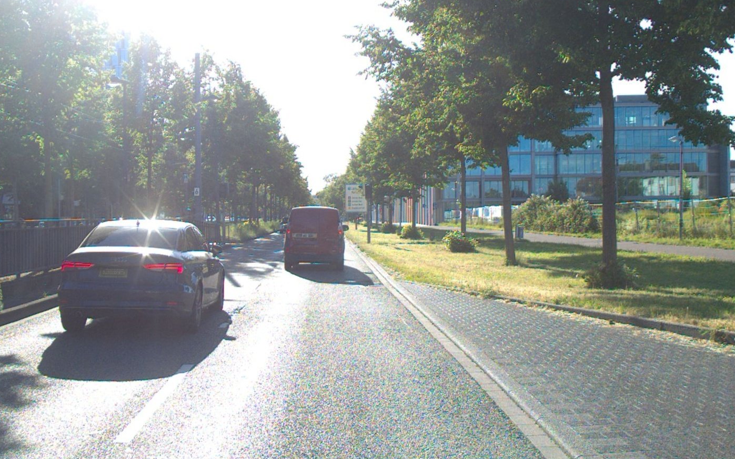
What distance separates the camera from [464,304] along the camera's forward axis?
14.9 metres

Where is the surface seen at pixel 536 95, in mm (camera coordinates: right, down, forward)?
(3755, -2828, 18914)

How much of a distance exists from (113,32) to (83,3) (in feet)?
5.72

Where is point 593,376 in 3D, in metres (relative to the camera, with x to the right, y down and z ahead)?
(2.10, 1.31, 7.99)

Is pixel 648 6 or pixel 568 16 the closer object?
pixel 648 6

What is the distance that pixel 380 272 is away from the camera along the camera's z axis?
25155mm

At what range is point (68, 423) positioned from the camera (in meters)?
6.38

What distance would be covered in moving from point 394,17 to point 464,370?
1098 cm

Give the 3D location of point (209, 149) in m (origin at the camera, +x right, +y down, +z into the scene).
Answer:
(-8.88, -4.28, 47.56)

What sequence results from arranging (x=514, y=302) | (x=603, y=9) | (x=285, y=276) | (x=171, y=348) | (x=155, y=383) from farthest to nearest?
1. (x=285, y=276)
2. (x=603, y=9)
3. (x=514, y=302)
4. (x=171, y=348)
5. (x=155, y=383)

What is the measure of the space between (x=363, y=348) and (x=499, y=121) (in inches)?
650

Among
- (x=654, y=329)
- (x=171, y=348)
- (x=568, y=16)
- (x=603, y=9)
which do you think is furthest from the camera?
(x=568, y=16)

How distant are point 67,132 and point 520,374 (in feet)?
167

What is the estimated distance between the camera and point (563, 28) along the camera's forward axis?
17558mm

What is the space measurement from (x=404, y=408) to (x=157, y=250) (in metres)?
4.40

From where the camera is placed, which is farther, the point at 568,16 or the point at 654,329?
the point at 568,16

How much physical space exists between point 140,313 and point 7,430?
3524mm

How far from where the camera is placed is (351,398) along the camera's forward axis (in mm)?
7282

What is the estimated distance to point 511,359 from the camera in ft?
29.8

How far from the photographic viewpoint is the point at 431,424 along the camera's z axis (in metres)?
6.53

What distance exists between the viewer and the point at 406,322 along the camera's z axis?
511 inches

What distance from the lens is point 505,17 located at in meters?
17.0
